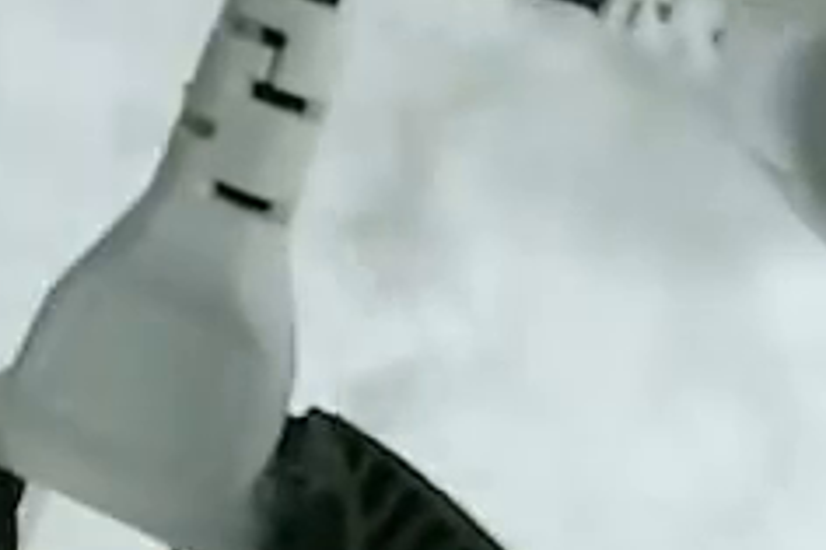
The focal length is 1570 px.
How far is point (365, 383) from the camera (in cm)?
22.6
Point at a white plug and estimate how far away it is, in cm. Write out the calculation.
Position in the image: (141, 404)
Endpoints: (100, 510), (331, 8)
Size in pixels = sqrt((331 - 100)^2 + (510 - 8)^2) = 553 px
Real size ≈ 4.4 cm
Depth = focal length * real size / size in pixels = 1570 * 4.4 / 553 = 12.5 cm
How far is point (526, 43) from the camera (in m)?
0.209
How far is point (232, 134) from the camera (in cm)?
12.4
